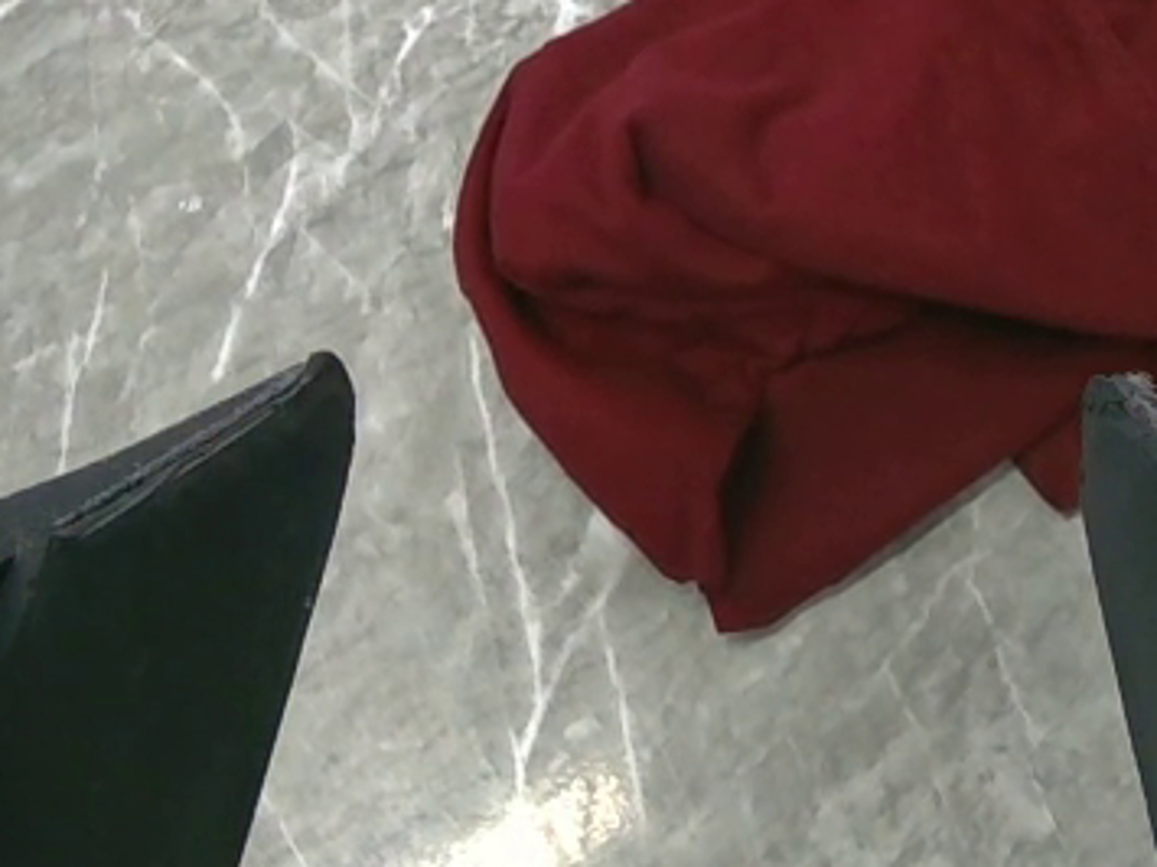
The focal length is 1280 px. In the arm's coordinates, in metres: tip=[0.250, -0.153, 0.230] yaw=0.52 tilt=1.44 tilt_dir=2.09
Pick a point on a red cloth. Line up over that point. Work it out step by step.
Red cloth: at (813, 226)
Spot straight below the gripper: (731, 755)
Gap right in the picture: about 0.019 m
Gap up in the picture: about 0.118 m
Picture right, in the arm's axes = (cos(yaw), sin(yaw)) = (cos(0.52), sin(0.52)) = (0.868, 0.497)
Picture up, in the arm's axes = (-sin(yaw), cos(yaw)) = (-0.497, 0.868)
Move = gap right * picture right + gap up * picture up = 0.019 * (0.868, 0.497) + 0.118 * (-0.497, 0.868) = (-0.042, 0.112) m
Goal = tip + move = (0.250, -0.153) + (-0.042, 0.112) = (0.208, -0.041) m
Distance to move = sqrt((-0.042)^2 + 0.112^2) = 0.120 m
Already lined up (within 0.02 m)? 0.120 >= 0.02, so no
